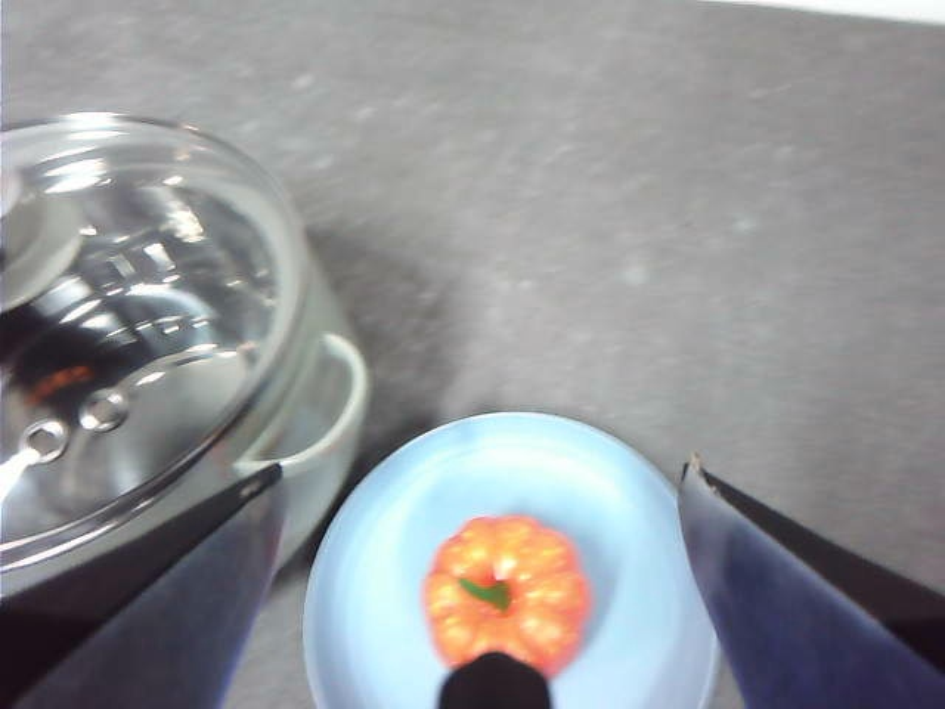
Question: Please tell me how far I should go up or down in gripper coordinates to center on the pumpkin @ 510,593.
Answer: Down 0.134 m

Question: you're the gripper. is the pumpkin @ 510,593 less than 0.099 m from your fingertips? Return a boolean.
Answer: False

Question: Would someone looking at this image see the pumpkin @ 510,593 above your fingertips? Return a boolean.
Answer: False

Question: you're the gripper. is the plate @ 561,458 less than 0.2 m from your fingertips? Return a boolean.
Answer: False

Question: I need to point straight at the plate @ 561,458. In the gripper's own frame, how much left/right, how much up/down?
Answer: Right 0.045 m, down 0.121 m

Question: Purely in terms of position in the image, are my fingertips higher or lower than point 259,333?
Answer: Lower

